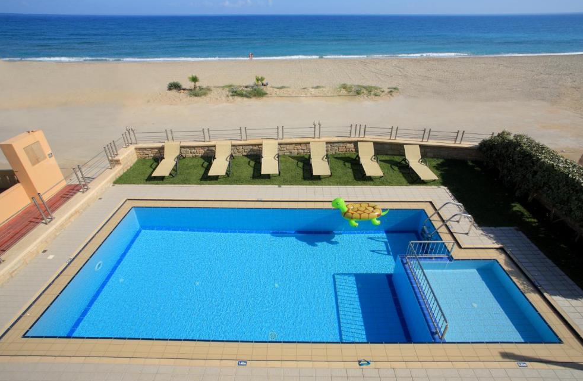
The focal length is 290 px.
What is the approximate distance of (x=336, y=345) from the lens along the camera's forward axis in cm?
590

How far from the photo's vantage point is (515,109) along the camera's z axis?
64.7 feet

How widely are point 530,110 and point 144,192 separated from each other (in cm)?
2376

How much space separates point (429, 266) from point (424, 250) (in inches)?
40.4

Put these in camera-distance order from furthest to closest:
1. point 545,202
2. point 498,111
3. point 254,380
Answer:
point 498,111 > point 545,202 > point 254,380

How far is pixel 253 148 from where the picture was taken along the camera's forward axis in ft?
44.9

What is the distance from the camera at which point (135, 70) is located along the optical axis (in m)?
33.9

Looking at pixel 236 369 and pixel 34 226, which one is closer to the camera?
pixel 236 369

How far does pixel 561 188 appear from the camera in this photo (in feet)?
27.7

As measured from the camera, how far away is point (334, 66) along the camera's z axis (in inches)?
1350

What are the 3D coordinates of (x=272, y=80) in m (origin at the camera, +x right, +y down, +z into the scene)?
(-1.81, -10.49, 28.11)

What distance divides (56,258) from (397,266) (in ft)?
29.9

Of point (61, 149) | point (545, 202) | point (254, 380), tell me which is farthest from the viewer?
point (61, 149)

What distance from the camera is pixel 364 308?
23.9ft

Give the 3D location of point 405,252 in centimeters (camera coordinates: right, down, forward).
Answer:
(352, 191, 901)

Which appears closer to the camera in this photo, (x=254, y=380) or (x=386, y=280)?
(x=254, y=380)

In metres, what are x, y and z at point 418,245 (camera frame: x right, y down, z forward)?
(3.92, 1.70, 9.04)

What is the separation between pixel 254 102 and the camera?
21599mm

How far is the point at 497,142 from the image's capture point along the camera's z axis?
38.2 ft

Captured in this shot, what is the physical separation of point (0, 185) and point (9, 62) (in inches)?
1656

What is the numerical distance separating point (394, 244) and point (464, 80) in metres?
25.9

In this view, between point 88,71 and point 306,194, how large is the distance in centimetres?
3612

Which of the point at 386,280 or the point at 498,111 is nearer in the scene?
the point at 386,280
